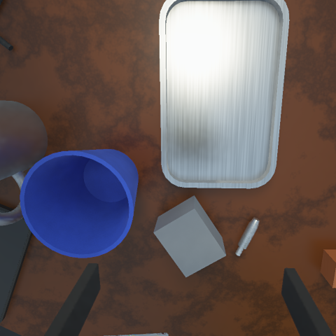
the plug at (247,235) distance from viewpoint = 26.2 centimeters
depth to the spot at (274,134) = 23.4 centimeters
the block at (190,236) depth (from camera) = 24.0 centimeters
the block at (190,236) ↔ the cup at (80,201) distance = 10.8 centimeters
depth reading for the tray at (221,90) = 23.8 centimeters
